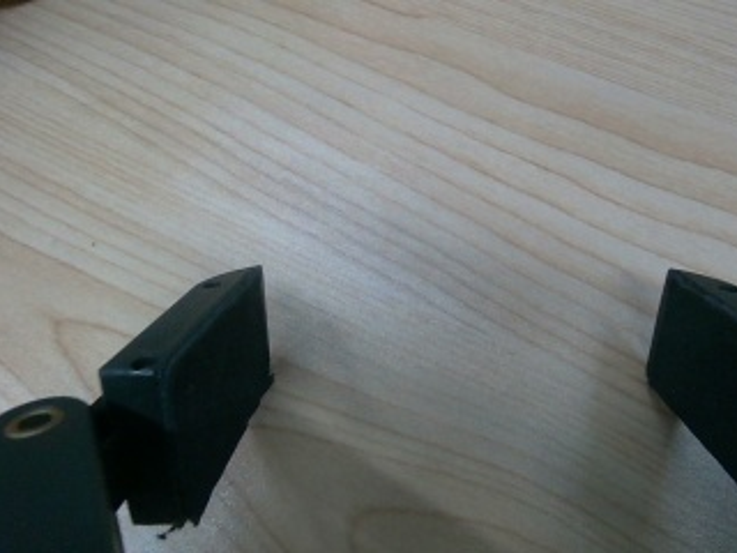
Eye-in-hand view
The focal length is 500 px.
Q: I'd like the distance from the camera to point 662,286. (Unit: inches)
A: Approximately 4.1 inches
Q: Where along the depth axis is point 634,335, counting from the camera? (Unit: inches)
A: Approximately 4.0 inches
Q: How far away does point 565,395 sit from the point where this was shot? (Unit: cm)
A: Approximately 9.6 centimetres
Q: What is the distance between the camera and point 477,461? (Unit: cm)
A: Approximately 9.2 centimetres
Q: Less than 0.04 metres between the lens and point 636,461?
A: No
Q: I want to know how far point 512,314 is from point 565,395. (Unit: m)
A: Approximately 0.020 metres
